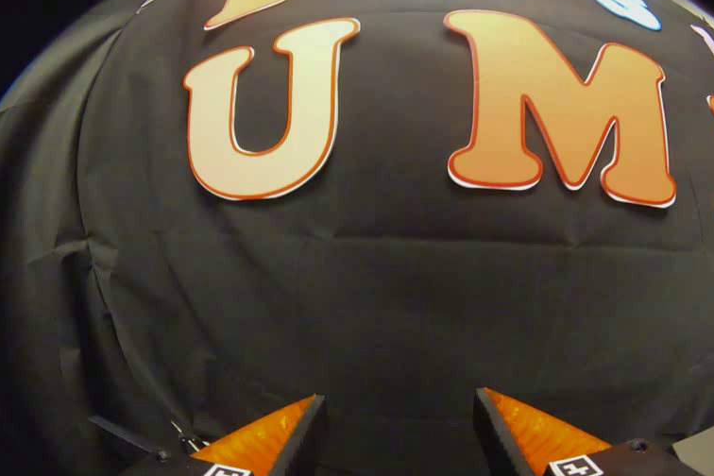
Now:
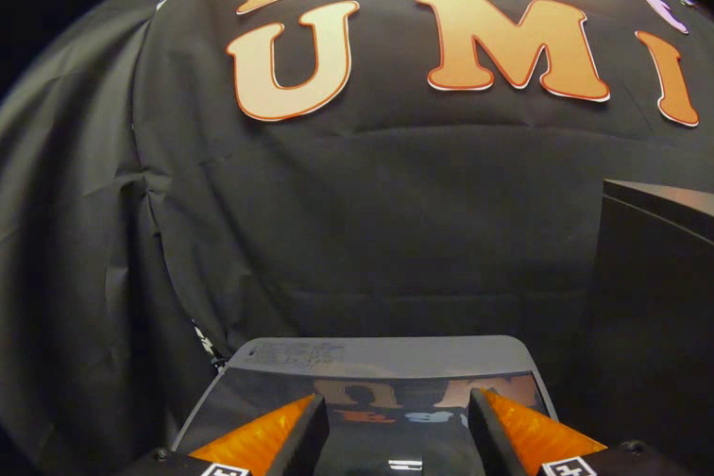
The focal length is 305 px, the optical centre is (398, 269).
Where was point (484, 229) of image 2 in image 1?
[487, 364]
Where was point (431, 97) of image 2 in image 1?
[447, 194]
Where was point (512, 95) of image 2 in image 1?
[561, 200]
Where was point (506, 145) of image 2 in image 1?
[538, 270]
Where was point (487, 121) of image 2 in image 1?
[520, 237]
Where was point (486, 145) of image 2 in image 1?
[512, 270]
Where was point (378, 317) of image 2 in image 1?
[354, 428]
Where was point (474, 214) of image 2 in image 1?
[479, 350]
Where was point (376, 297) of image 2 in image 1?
[352, 413]
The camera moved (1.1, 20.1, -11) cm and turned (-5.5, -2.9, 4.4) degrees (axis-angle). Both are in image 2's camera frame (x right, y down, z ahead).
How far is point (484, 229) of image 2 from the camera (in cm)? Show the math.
Match in image 1: (487, 364)
Lens distortion: too large to triangulate
Estimated depth ≈ 55.1 cm
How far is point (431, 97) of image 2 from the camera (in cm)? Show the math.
Match in image 1: (447, 194)
Lens distortion: too large to triangulate
Estimated depth ≈ 44.8 cm
